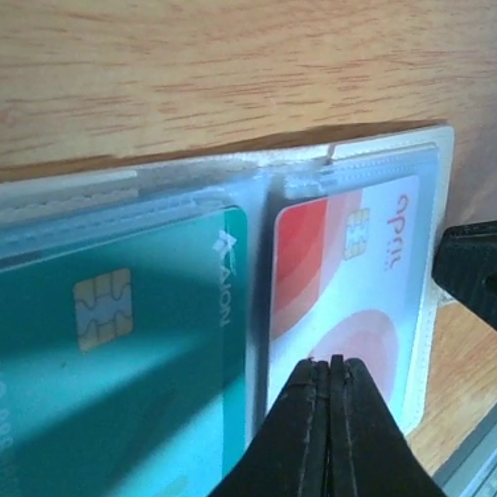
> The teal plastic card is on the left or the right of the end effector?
Left.
